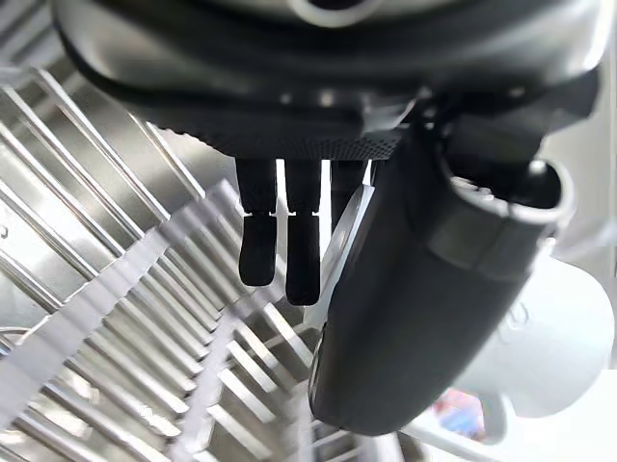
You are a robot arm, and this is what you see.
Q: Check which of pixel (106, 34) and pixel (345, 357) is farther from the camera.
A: Pixel (345, 357)
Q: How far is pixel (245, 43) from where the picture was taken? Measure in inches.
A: About 1.6 in
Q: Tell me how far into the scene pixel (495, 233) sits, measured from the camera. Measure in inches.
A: About 1.7 in
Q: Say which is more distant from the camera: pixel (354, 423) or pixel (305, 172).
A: Pixel (305, 172)
